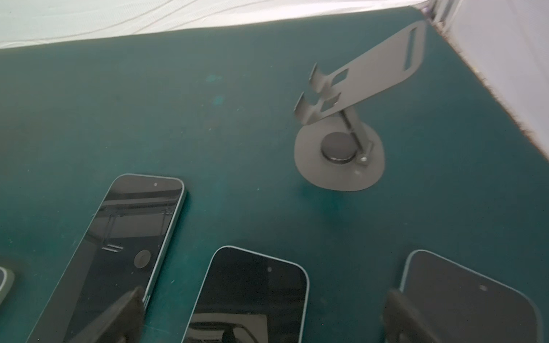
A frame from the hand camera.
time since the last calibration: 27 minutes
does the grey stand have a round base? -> yes, its base is round.
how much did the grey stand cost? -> can't tell from a photo
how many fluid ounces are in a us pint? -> there are 16 us fluid ounces in a us pint.
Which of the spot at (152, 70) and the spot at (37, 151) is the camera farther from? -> the spot at (152, 70)
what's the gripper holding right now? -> nothing that i can see
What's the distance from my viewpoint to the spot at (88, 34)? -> approximately 41.5 cm
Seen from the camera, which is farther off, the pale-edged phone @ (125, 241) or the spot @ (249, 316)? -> the pale-edged phone
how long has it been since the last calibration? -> it's been 27 minutes since the last calibration.
